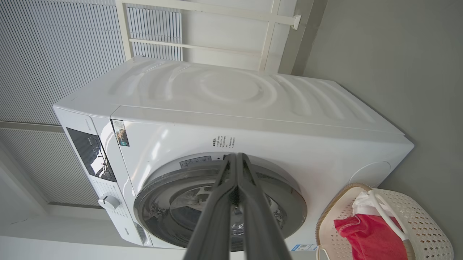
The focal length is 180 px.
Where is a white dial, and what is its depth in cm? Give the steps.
Position in the image: (108, 201)
Endpoints: (100, 197), (116, 207)
Span in pixels = √((116 − 100)² + (207 − 197)²) = 19 px
Actual span ≈ 5.7 cm
Distance from the camera = focal length × actual span ÷ span in pixels = 180 × 5.7 ÷ 19 = 54.0 cm
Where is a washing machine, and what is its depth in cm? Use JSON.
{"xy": [168, 114], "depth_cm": 39.3}
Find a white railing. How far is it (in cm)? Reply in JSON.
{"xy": [270, 17], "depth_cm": 101.7}
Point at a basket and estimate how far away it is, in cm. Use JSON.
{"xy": [427, 243], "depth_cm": 29.9}
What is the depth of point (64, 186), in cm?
187.1
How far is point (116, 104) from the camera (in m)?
0.41
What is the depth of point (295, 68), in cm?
105.8
